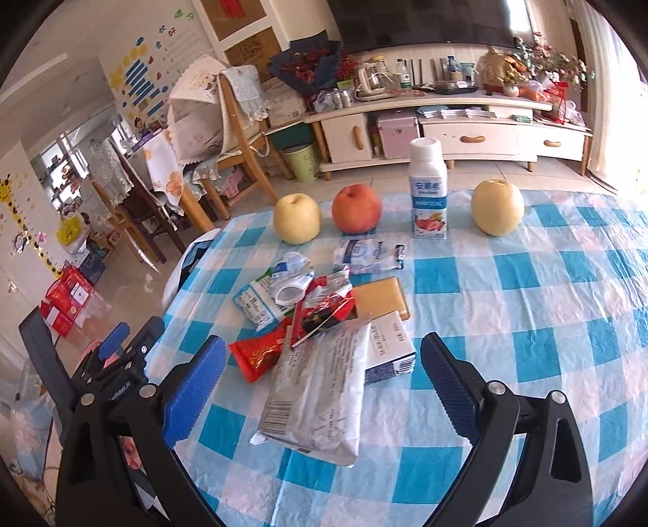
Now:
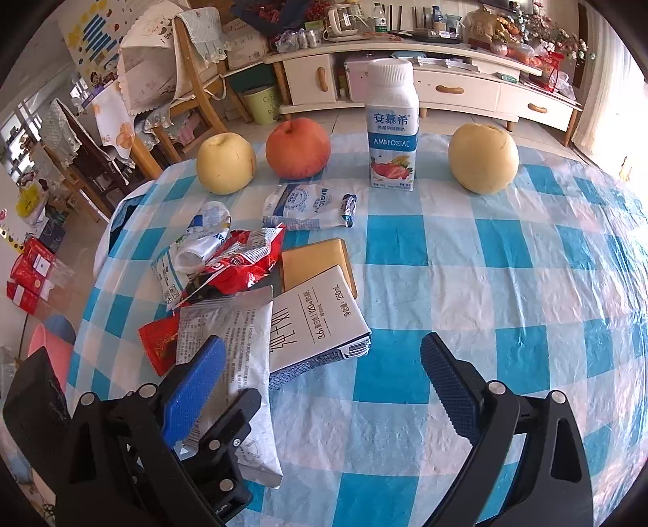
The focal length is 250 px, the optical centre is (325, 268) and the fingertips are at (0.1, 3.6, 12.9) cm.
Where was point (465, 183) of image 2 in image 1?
[485, 229]
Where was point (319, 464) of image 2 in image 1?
[384, 441]
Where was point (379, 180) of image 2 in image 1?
[420, 232]
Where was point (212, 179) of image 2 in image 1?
[289, 232]
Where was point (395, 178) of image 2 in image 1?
[432, 230]
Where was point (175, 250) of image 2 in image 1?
[261, 286]
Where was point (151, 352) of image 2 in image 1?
[244, 362]
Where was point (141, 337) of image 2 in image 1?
[231, 352]
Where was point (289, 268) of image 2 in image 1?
[359, 299]
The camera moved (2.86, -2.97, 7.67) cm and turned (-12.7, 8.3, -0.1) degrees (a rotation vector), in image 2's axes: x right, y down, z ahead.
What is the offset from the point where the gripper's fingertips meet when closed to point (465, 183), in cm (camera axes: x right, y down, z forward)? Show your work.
Same point in image 1: (485, 229)
Lens distortion: too large to triangulate
Depth by eye: about 22.8 cm
Right of the camera: about 15.1 cm
Down from the camera: about -9.1 cm
Offset = (right, down, depth) - fingertips = (15.1, -9.1, 22.8) - (0.1, 3.6, 12.9) = (15.0, -12.7, 9.9) cm
Would the fingertips close on that exact spot? no
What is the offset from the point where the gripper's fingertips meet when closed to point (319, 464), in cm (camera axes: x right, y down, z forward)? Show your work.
Same point in image 1: (384, 441)
Lens distortion: too large to triangulate
Depth by eye: about 13.9 cm
Right of the camera: about -0.4 cm
Down from the camera: about 14.1 cm
Offset = (right, down, depth) - fingertips = (-0.4, 14.1, 13.9) - (0.1, 3.6, 12.9) = (-0.5, 10.5, 1.0) cm
Would the fingertips close on that exact spot? no
